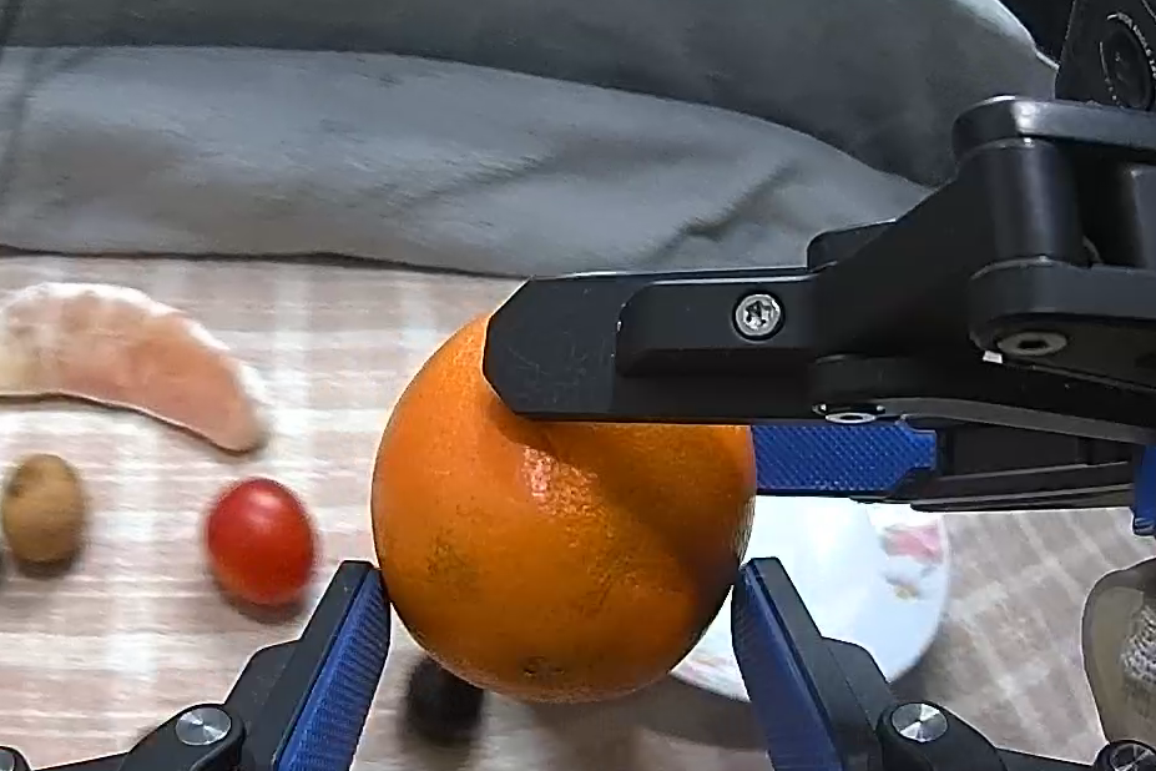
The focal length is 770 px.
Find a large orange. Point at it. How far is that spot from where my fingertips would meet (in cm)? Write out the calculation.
Where the fingertips would meet: at (559, 576), depth ≈ 13.1 cm
Large orange: at (565, 547), depth ≈ 10.0 cm
Forward = object depth - fingertip depth = 10.0 - 13.1 = -3.1 cm
Right of the fingertips ≈ 0.1 cm
Down from the fingertips ≈ -1.2 cm
Straight-line distance = sqrt(forward^2 + right^2 + down^2) = sqrt((-3.1)^2 + 0.1^2 + (-1.2)^2) = 3.3 cm
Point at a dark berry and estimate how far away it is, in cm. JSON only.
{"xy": [443, 703], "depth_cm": 18.5}
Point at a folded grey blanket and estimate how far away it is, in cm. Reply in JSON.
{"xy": [278, 72], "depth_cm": 26.9}
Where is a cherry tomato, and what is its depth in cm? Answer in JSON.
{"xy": [260, 540], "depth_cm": 17.5}
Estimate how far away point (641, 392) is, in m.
0.092
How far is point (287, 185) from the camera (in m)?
0.269
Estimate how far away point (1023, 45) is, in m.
0.406
